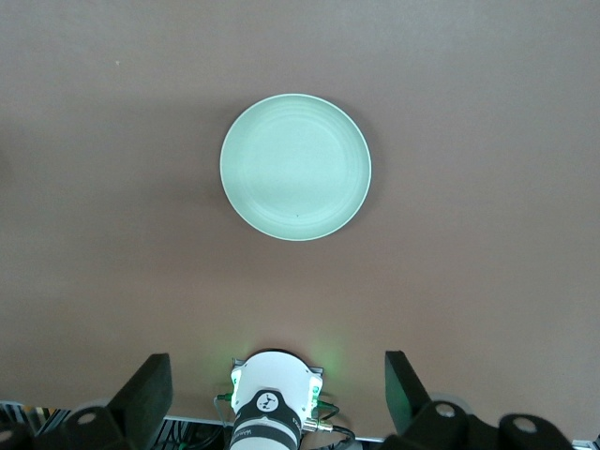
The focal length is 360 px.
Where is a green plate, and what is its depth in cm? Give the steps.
Pixel: (296, 159)
Opposite edges: (220, 167), (369, 167)
Size in the image = 369 - 220 = 149 px
True size ~ 22.2 cm
Depth = focal length * true size / size in the image = 360 * 22.2 / 149 = 53.6 cm
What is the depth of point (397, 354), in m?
0.142
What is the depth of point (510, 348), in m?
0.670
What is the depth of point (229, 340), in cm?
72.1
